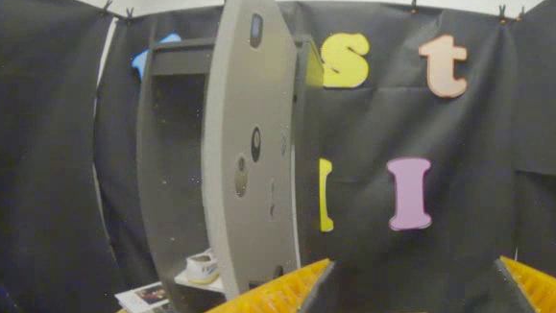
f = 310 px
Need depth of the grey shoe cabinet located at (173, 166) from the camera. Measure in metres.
~0.817 m
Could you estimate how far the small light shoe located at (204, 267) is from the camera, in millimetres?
~724 mm
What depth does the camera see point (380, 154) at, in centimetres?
~109.4 cm
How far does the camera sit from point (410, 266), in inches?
~43.1 in
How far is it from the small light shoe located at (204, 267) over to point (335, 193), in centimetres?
~60.6 cm
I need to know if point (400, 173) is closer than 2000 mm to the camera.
Yes
